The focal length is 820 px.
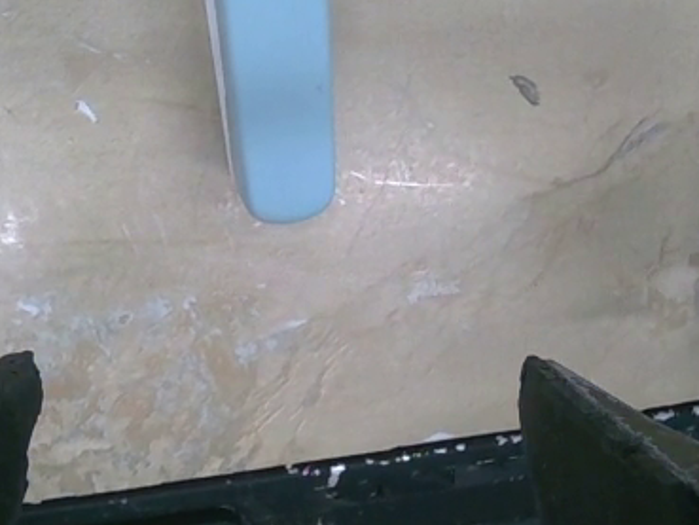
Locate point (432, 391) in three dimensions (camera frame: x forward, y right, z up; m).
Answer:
(0.322, 0.032, -0.050)

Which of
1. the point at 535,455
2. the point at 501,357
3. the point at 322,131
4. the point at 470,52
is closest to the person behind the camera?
the point at 535,455

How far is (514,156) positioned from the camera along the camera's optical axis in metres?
0.291

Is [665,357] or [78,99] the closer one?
[78,99]

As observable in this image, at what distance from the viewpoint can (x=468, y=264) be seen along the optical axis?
304 mm

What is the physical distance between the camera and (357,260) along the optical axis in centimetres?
29.2

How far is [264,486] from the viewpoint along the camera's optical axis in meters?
0.316

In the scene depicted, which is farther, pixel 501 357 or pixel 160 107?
pixel 501 357

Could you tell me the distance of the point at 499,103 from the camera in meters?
0.282

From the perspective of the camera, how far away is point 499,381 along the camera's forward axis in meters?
0.328

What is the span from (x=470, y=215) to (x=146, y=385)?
0.131 meters

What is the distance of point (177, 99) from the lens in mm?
254

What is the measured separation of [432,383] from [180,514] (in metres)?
0.109

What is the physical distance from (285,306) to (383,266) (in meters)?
0.038

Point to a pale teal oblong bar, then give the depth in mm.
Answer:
(266, 23), 204 mm

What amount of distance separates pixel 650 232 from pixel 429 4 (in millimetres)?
128

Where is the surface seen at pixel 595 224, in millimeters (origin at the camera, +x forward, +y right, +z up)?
(311, 93, 14)

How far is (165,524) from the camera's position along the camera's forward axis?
31.0 cm
